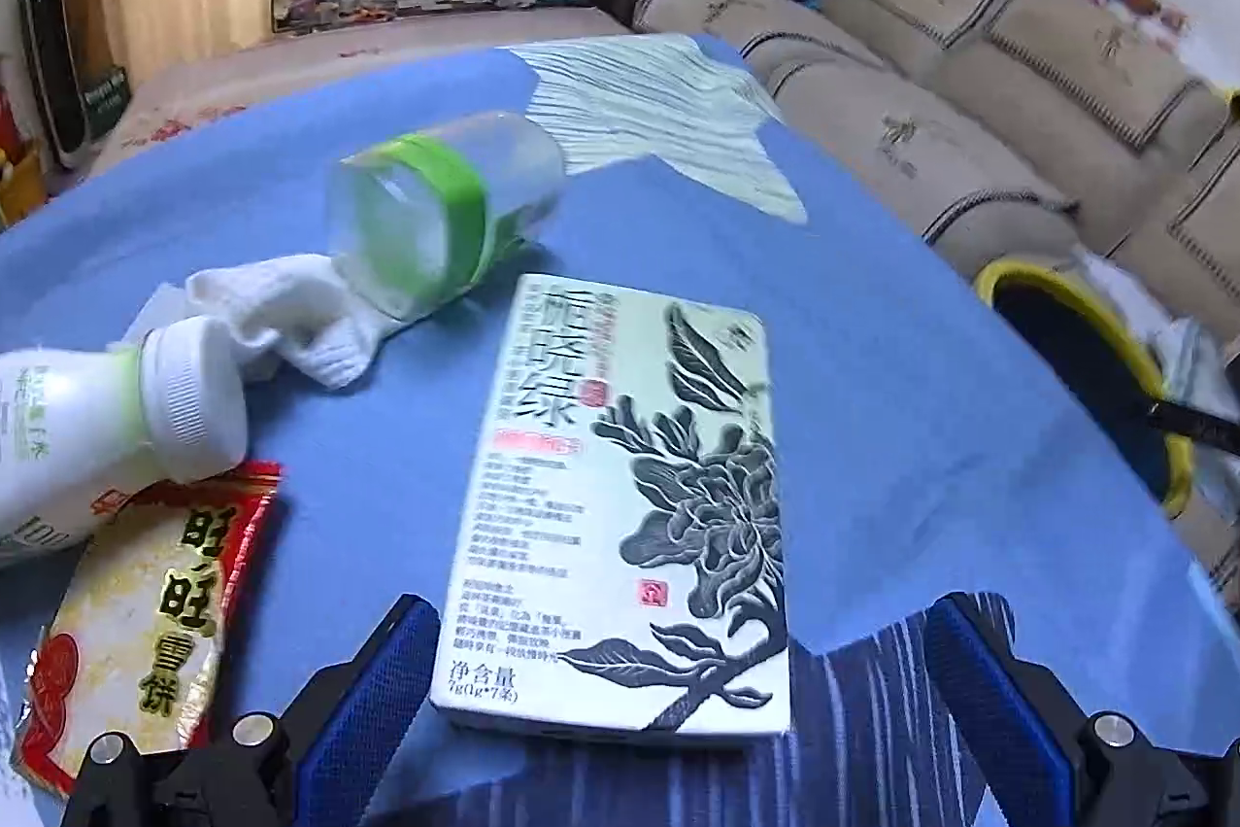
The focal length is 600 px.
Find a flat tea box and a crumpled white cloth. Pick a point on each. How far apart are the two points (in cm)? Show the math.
Flat tea box: at (628, 510), depth ≈ 12.7 cm
Crumpled white cloth: at (284, 316), depth ≈ 13.7 cm
Gap in the image plane ≈ 11.0 cm
Depth gap = 13.7 − 12.7 = 1.0 cm
Distance = √(gap in the image plane² + depth gap²) = √(11.0² + 1.0²) = 11.0 cm
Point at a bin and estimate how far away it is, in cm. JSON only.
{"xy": [1099, 364], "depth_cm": 42.7}
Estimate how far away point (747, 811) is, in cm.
12.2
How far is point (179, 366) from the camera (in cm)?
9.7
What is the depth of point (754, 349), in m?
0.162
